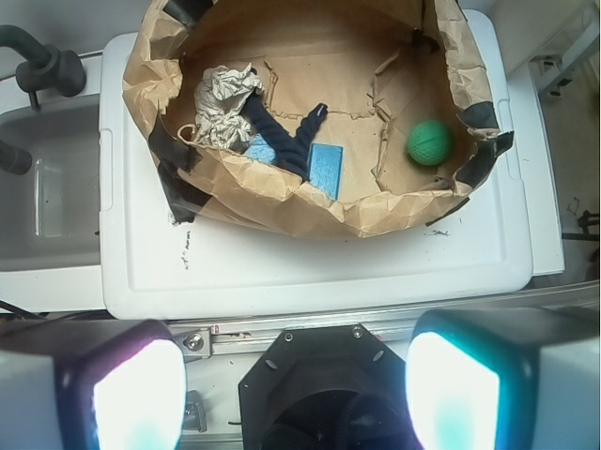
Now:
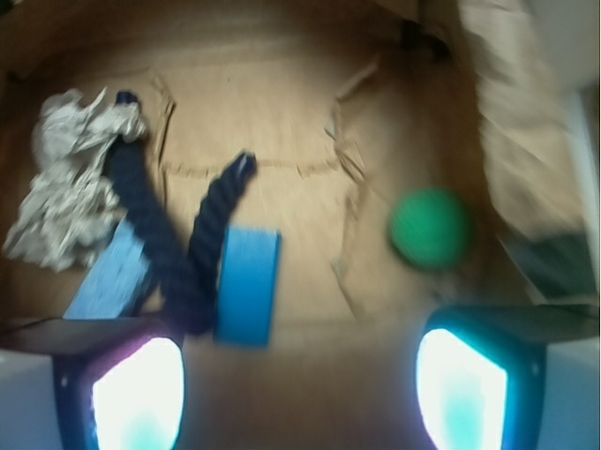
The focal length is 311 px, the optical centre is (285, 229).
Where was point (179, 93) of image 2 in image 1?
[280, 71]
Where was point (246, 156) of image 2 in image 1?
[323, 105]
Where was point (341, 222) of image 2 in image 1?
[377, 145]
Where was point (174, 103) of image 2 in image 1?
[277, 77]
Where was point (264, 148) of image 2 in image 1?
[330, 103]
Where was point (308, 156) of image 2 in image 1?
[357, 107]
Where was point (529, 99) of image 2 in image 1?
[465, 57]
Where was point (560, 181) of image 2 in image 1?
[479, 88]
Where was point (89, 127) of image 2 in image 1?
[243, 82]
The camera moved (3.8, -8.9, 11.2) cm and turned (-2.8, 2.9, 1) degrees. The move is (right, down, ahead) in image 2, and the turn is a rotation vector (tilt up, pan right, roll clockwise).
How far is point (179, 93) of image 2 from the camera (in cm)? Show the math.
Match in image 1: (280, 71)
Lens distortion: small
Corrected for the turn = (280, 71) rotated by (2.8, -2.9, -1) degrees = (261, 51)
Parallax in x = 261 − 179 = 82 px
Pixels from centre = 261 − 285 = -24 px
Depth = (focal length × move right − pixels from centre × move ahead) / parallax = (311 × 3.8 − (-24) × 11.2) / 82 = (1181.8 − (-268.8)) / 82 = 1450.6 / 82 = 17.7 cm
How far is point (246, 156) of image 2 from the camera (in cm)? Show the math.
Match in image 1: (323, 105)
Lens distortion: small
Corrected for the turn = (323, 105) rotated by (2.8, -2.9, -1) degrees = (305, 87)
Parallax in y = 87 − 156 = -69 px
Pixels from centre = 87 − 229 = -142 px
Depth = (focal length × move down − pixels from centre × move ahead) / parallax = (311 × (-8.9) − (-142) × 11.2) / (-69) = (-2767.9 − (-1590.4)) / (-69) = -1177.5 / (-69) = 17.1 cm
